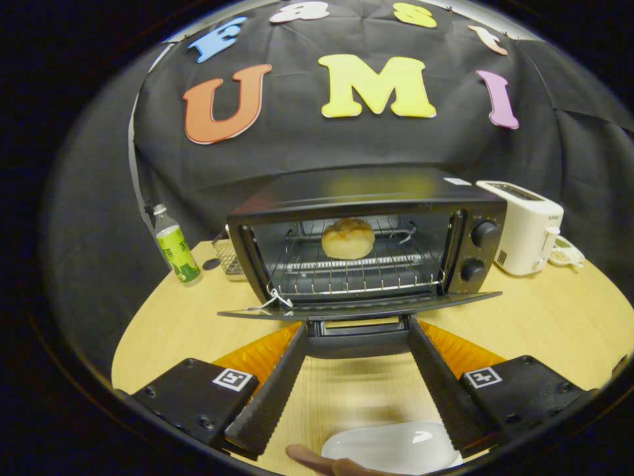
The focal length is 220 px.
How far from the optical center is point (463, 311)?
0.249 m

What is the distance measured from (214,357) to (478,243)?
15.50 inches

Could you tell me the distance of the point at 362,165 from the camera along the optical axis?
546mm

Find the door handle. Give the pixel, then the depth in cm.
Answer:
(358, 337), 13.2 cm

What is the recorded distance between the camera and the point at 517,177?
1.643ft

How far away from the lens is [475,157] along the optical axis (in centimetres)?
49.4

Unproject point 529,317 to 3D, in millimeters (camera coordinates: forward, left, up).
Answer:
(186, -317, -140)

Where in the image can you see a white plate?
(392, 446)

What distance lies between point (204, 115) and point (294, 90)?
0.294m

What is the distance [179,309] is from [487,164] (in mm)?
944

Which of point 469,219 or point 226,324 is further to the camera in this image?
point 226,324

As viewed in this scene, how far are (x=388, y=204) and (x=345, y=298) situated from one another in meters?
0.161

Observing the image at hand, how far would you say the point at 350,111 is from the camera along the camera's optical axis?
499 millimetres

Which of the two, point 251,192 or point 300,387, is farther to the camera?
point 251,192

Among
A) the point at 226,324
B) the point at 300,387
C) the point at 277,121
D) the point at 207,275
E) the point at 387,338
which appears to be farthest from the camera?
the point at 277,121

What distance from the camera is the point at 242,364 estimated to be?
88mm

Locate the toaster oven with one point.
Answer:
[366, 244]

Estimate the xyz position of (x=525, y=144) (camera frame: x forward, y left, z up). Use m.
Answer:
(0.438, -0.741, 0.430)

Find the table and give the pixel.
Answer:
(544, 317)

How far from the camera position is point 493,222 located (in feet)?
0.607

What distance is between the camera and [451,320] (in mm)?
241
